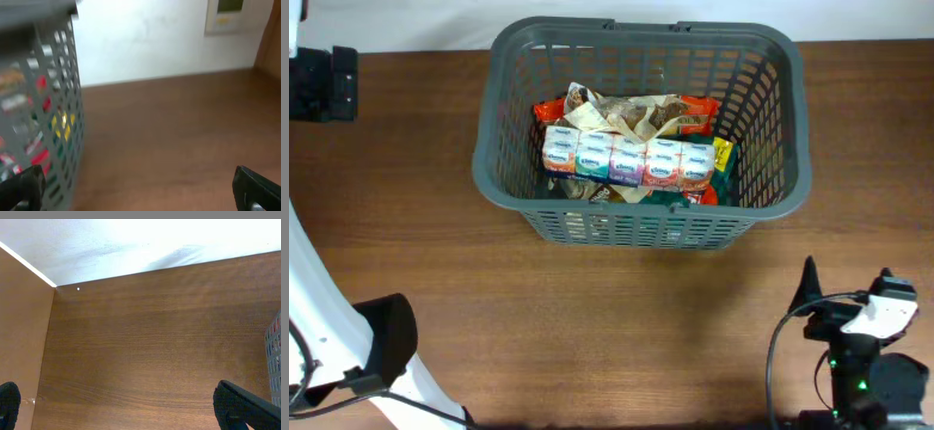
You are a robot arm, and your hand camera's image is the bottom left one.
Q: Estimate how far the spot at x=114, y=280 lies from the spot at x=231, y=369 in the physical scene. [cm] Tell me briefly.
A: Close to 45.1 centimetres.
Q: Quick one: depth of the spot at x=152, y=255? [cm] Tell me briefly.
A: 57.7 centimetres or so.
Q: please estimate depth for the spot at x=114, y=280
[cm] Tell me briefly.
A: It's about 67.2 centimetres away.
